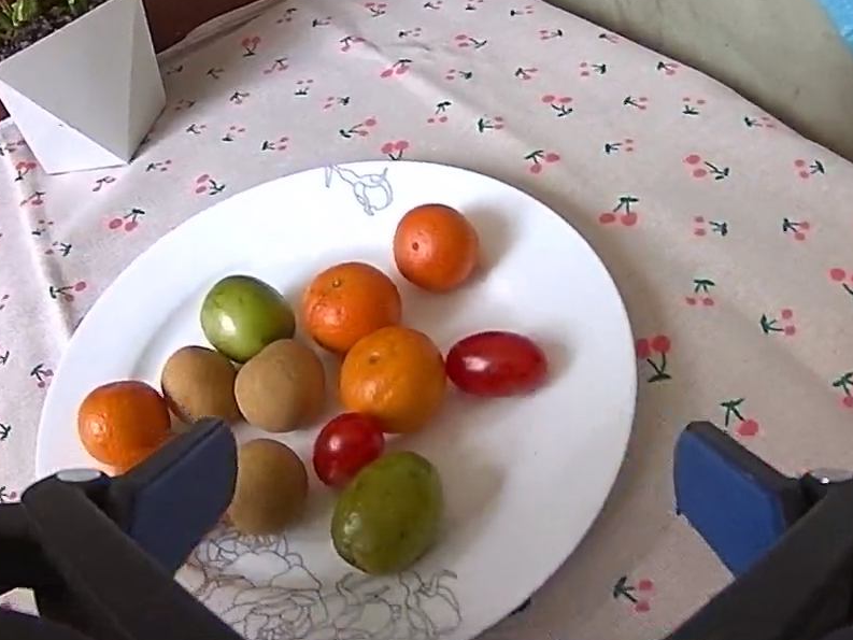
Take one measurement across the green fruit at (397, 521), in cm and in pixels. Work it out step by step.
Physical span ~ 2.8 cm
Opposite edges: (354, 478), (427, 551)
Apparent span = sqrt((427 - 354)**2 + (551 - 478)**2) = 103 px
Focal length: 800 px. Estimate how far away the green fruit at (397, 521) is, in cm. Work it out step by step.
Distance from the camera = focal length * physical span / apparent span = 800 * 2.8 / 103 = 21.7 cm
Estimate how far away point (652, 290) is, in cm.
27.3
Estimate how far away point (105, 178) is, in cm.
38.9
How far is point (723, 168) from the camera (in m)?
0.307
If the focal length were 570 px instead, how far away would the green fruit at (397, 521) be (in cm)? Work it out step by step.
Distance from the camera = focal length * physical span / apparent span = 570 * 2.8 / 103 = 15.5 cm
